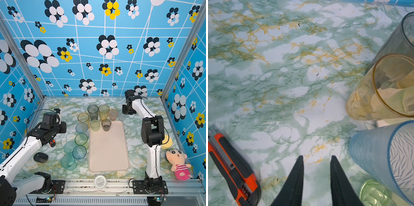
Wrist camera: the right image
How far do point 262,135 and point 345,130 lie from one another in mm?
181

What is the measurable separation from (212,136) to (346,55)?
1.142ft

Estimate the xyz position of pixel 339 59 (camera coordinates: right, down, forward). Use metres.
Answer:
(0.079, -0.110, 0.304)

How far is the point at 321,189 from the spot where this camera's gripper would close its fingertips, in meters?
0.177

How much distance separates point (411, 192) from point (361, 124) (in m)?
0.134

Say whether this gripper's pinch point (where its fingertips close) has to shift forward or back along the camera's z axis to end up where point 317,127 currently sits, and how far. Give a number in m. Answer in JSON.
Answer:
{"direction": "forward", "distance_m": 0.164}

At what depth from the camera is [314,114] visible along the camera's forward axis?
267 millimetres

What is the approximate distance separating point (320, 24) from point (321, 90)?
7.68 inches

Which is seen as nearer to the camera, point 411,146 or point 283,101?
point 411,146

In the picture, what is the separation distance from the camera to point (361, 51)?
12.36 inches

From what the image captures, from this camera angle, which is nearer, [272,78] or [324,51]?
[272,78]

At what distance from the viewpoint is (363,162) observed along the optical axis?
0.611 ft

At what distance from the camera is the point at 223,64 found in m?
0.285

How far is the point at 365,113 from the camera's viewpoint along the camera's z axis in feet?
0.615

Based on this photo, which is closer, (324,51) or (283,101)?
(283,101)

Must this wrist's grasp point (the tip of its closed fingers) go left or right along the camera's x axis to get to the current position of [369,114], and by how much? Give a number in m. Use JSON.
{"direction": "right", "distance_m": 0.089}

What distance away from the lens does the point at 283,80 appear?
0.283m

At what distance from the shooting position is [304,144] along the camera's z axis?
0.823 ft

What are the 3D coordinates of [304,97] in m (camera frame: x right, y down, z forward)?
(-0.015, -0.013, 0.275)

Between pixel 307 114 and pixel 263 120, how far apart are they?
0.095 meters

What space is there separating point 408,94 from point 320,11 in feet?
1.079

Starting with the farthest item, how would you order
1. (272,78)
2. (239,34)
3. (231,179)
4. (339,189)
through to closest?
1. (239,34)
2. (272,78)
3. (231,179)
4. (339,189)

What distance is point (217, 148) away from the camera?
23.3 centimetres

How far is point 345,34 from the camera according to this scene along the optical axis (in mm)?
325

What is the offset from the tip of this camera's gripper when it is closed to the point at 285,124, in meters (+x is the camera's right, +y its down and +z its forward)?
(-0.058, -0.002, 0.162)

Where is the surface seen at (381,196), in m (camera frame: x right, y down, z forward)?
(0.137, 0.169, 0.228)

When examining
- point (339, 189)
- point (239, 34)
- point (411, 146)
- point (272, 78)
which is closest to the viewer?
point (339, 189)
